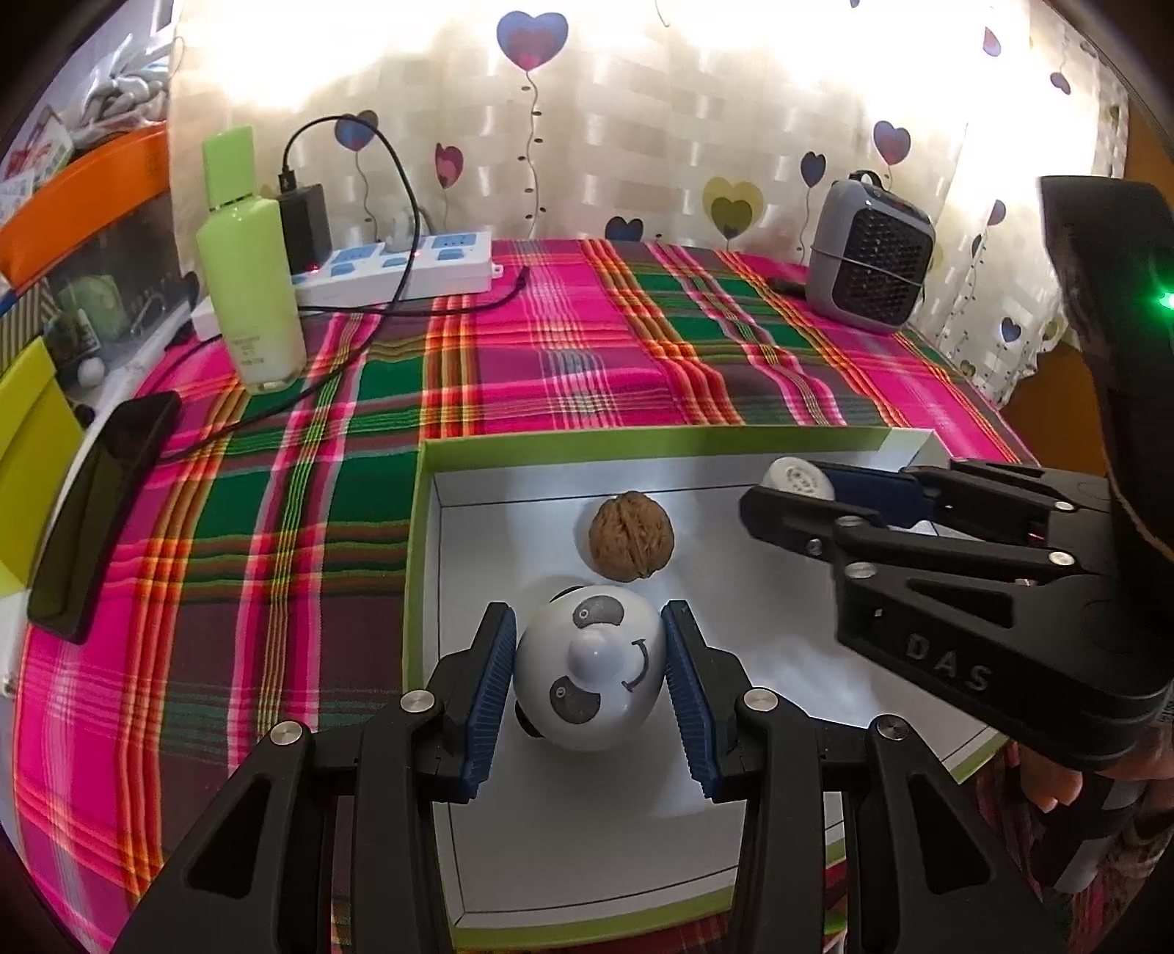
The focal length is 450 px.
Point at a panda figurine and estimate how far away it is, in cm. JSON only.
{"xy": [588, 679], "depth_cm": 9.9}
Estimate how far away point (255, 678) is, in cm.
11.5
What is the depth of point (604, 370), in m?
0.23
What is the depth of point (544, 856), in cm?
9.6
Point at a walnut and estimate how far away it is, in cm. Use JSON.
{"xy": [632, 536], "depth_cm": 14.2}
